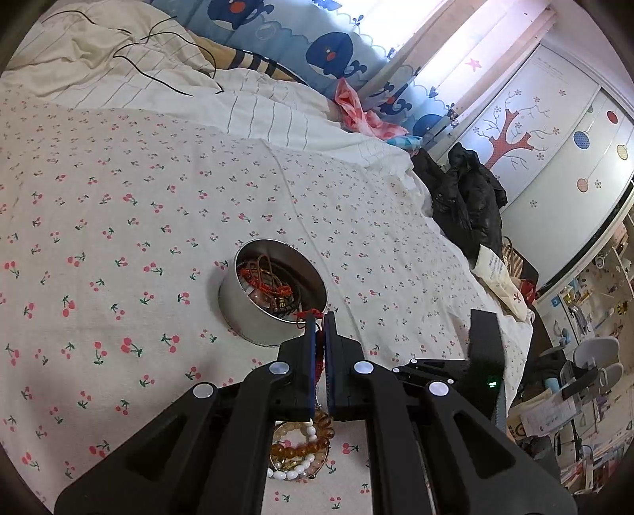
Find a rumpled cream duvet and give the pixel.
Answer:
(119, 71)

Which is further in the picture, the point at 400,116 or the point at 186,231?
the point at 400,116

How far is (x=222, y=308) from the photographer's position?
21.2cm

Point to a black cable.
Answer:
[169,33]

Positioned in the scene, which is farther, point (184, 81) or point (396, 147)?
point (396, 147)

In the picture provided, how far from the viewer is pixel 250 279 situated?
24.2 centimetres

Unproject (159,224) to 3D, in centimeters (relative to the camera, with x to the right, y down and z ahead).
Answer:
(-16.4, -3.6, 21.8)

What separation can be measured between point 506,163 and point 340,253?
158.2 cm

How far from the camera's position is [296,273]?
270 mm

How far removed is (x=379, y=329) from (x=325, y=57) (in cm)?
106.6

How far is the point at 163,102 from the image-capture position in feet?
1.13

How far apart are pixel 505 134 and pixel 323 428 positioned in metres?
1.90

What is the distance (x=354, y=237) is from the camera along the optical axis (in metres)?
0.43

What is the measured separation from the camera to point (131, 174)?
22.1cm

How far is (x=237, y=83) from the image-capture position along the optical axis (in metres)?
0.59

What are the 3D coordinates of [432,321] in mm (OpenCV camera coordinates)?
(218, 118, 408)

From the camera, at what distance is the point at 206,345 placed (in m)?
0.18

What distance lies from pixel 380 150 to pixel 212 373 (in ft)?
2.96

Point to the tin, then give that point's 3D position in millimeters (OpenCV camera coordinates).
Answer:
(253,313), at (-49, 44, 190)

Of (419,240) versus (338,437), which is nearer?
(338,437)
